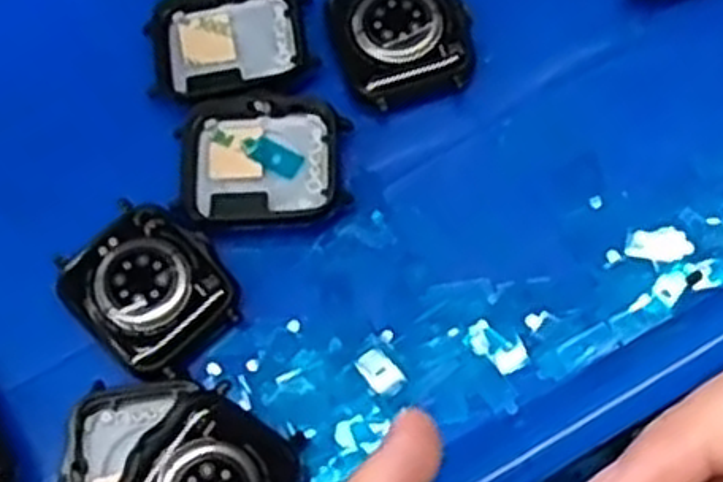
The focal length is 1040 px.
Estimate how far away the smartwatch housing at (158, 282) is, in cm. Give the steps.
Endpoints: (98, 233), (202, 352)
Real span ≈ 4.1 cm
Apparent span = √((202 - 98)² + (352 - 233)²) = 158 px
Depth = focal length · real span / apparent span = 1040 · 4.1 / 158 = 27.0 cm
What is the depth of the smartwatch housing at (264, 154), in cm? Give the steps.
Endpoints: (180, 163), (340, 163)
Real span ≈ 4.4 cm
Apparent span = 340 - 180 = 160 px
Depth = focal length · real span / apparent span = 1040 · 4.4 / 160 = 28.6 cm
